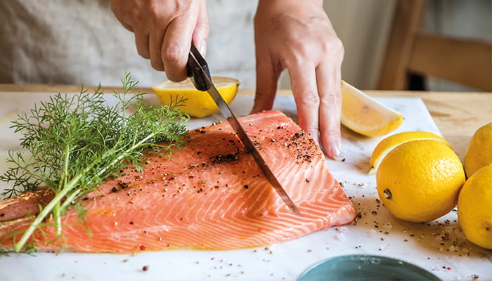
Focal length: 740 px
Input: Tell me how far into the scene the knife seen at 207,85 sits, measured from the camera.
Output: 67.9 centimeters
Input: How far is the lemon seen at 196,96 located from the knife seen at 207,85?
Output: 7.9 centimeters
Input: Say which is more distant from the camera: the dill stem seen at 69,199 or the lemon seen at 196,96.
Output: The lemon
